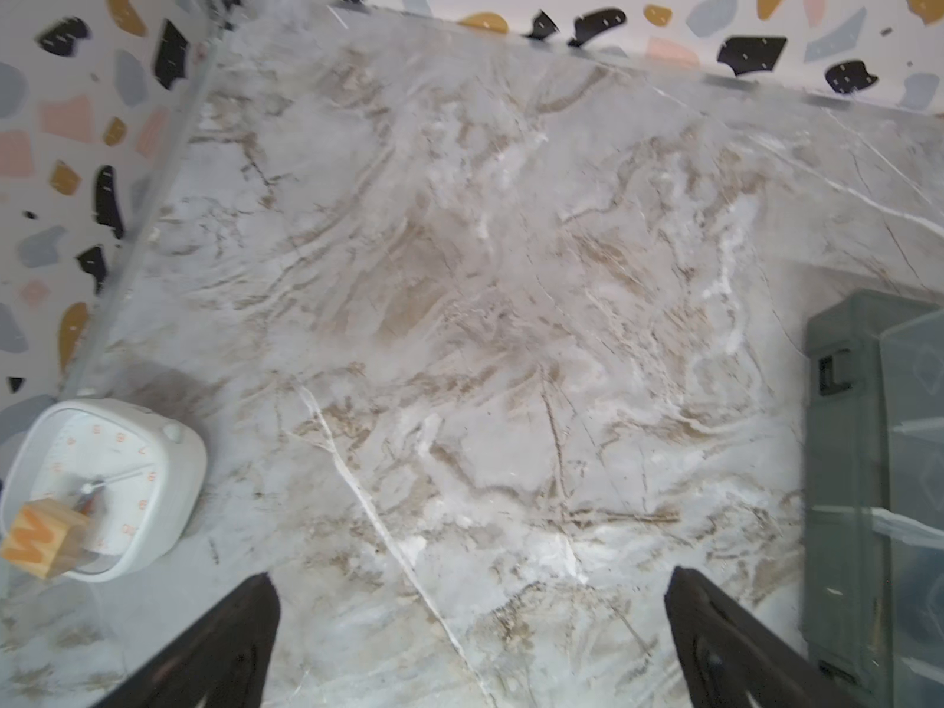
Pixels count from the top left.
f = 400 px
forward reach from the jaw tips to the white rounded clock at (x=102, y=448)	5.6 inches
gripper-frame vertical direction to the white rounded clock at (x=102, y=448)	down
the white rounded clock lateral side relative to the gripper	left
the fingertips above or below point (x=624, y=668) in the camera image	above
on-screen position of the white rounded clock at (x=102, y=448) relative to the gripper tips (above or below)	above
